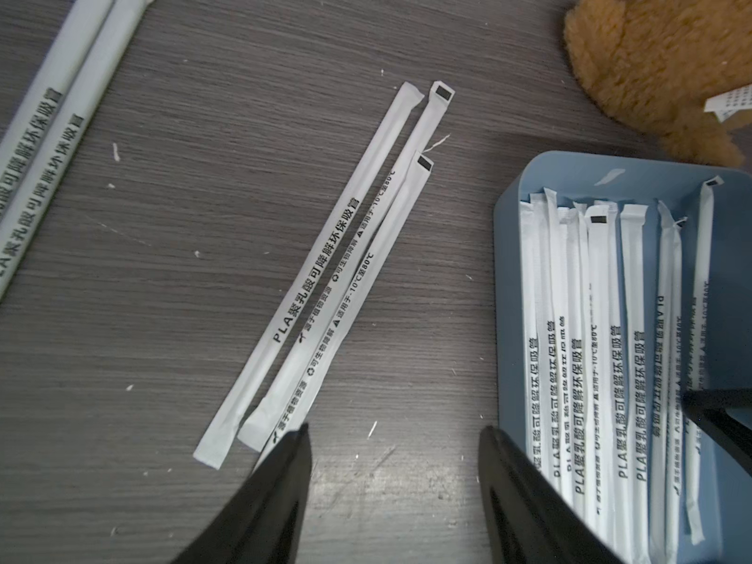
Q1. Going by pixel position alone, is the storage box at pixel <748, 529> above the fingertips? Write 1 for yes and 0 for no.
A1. 0.

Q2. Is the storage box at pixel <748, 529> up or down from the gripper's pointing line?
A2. To aim directly at the storage box at pixel <748, 529>, the end effector must shift, in its own frame, down.

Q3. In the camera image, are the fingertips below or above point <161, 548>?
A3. The fingertips appear above point <161, 548> in the camera image.

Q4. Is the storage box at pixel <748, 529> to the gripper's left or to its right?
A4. To bring the tool in line with the storage box at pixel <748, 529>, nudge it right.

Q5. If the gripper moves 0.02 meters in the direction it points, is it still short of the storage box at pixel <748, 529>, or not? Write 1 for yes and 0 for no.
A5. 1

